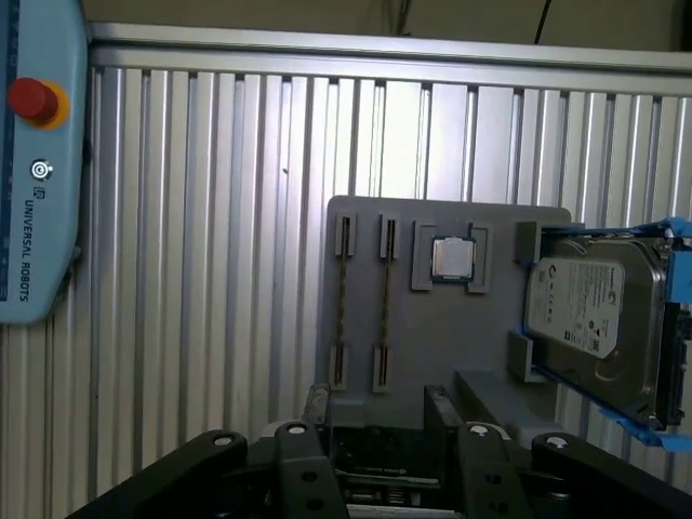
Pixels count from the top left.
- Pushed sideways the short way to the frame's border, which border does the small square silver CPU chip at column 453, row 261 hit, left or right?
- Right
- A vertical line starts at the photo's centre and slides sideways. To cross the pale blue pendant at column 38, row 162 before reaching a side edge, which way should it slide, left or right?
- Left
- Sweeping your eyes left to right across the picture, which one do you see second, the pale blue pendant at column 38, row 162 or the ram at column 386, row 304?
- The ram
- If this photo were turned upside down, which would then appear higher in it: the small square silver CPU chip at column 453, row 261 or the pale blue pendant at column 38, row 162?
- The small square silver CPU chip
